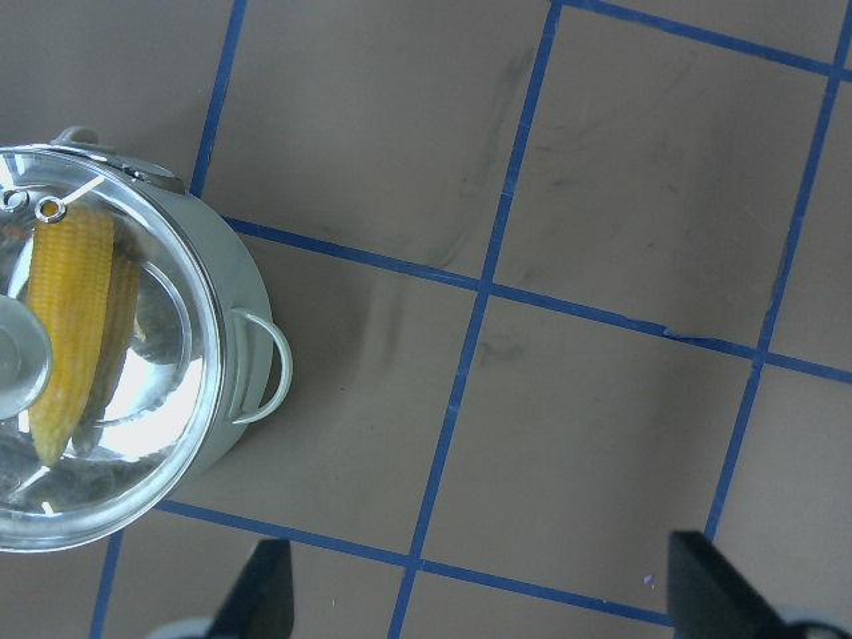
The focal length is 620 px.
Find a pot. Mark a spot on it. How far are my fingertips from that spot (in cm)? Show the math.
Where the fingertips would meet: pixel (475, 546), depth: about 16.0 cm
Pot: pixel (140, 338), depth: about 44.5 cm
Ahead = object depth - fingertip depth = 44.5 - 16.0 = 28.5 cm
Right of the fingertips: about -22.3 cm
Down from the fingertips: about -4.3 cm
Distance = sqrt(ahead^2 + right^2 + down^2) = sqrt(28.5^2 + (-22.3)^2 + (-4.3)^2) = 36.4 cm
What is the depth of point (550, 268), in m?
0.503
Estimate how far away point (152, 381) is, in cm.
44.5
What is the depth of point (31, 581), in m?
0.510
